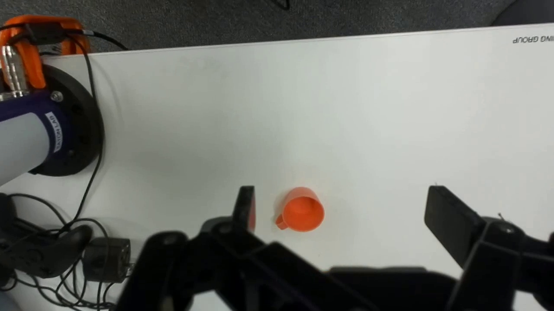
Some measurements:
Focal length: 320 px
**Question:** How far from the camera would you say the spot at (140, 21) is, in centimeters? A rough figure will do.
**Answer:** Its depth is about 117 cm.

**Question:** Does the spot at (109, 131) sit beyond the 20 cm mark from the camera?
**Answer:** yes

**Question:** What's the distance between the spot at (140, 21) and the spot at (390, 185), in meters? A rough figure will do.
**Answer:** I'd say 1.12 m.

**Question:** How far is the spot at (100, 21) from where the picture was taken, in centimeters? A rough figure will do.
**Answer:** I'd say 118 cm.

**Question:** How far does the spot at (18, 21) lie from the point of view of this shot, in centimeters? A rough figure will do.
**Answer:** It's 39 cm away.

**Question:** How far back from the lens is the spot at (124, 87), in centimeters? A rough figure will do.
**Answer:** Estimated at 44 cm.

